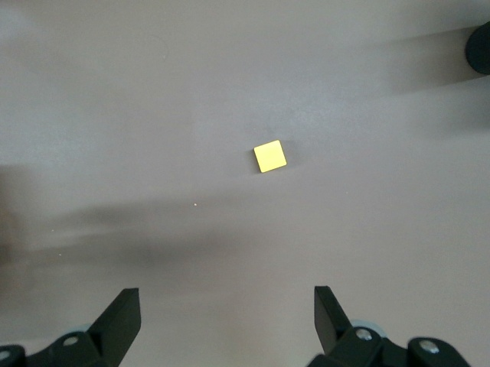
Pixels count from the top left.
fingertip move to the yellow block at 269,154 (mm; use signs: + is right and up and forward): (+57, +70, +398)
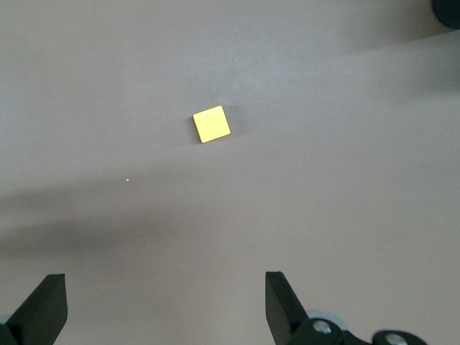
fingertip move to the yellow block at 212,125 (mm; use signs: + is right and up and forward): (+55, +63, +401)
